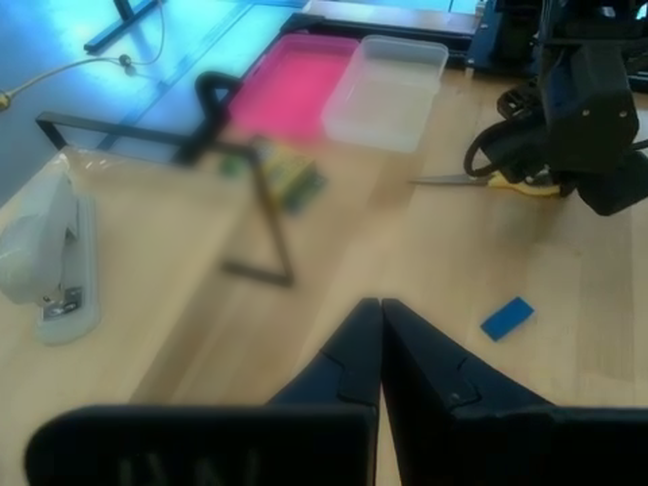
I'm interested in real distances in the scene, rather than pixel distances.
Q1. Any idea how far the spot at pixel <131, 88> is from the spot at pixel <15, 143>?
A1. about 614 millimeters

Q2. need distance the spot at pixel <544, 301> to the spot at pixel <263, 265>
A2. about 285 millimeters

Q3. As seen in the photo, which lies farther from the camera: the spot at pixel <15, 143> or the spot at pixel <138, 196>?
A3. the spot at pixel <15, 143>

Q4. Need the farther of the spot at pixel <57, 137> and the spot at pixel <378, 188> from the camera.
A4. the spot at pixel <378, 188>

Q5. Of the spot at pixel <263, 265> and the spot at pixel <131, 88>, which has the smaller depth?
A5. the spot at pixel <263, 265>

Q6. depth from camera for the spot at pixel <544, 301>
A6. about 412 millimeters

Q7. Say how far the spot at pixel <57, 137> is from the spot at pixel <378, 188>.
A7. about 329 millimeters

